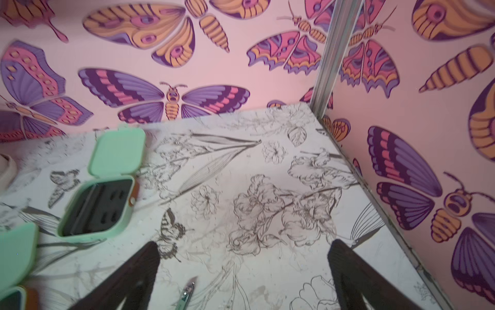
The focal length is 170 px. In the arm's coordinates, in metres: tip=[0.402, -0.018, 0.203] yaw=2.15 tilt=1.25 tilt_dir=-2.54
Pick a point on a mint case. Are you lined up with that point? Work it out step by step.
Mint case: at (97, 216)
Spot straight below the gripper: (253, 300)
Error right in the picture ~ -0.265 m
Error up in the picture ~ 0.102 m
Picture right, in the arm's axes = (cos(yaw), sin(yaw)) = (cos(2.15), sin(2.15)) = (-0.547, 0.837)
Picture up, in the arm's axes = (-sin(yaw), cos(yaw)) = (-0.837, -0.547)
Move = error right * picture right + error up * picture up = -0.265 * (-0.547, 0.837) + 0.102 * (-0.837, -0.547) = (0.060, -0.278) m
New position = tip + move = (0.402, -0.018) + (0.060, -0.278) = (0.462, -0.296) m
Length of the move = sqrt(0.060**2 + (-0.278)**2) = 0.284 m
Lined up (within 0.02 m)? 0.284 >= 0.02, so no
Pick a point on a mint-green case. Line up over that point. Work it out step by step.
Mint-green case: at (116, 160)
Spot straight below the gripper: (253, 300)
Error right in the picture ~ -0.280 m
Error up in the picture ~ 0.209 m
Picture right, in the arm's axes = (cos(yaw), sin(yaw)) = (cos(2.15), sin(2.15)) = (-0.547, 0.837)
Picture up, in the arm's axes = (-sin(yaw), cos(yaw)) = (-0.837, -0.547)
Move = error right * picture right + error up * picture up = -0.280 * (-0.547, 0.837) + 0.209 * (-0.837, -0.547) = (-0.022, -0.349) m
New position = tip + move = (0.402, -0.018) + (-0.022, -0.349) = (0.380, -0.367) m
Length of the move = sqrt((-0.022)**2 + (-0.349)**2) = 0.350 m
Lined up already (within 0.02 m)? 0.350 >= 0.02, so no
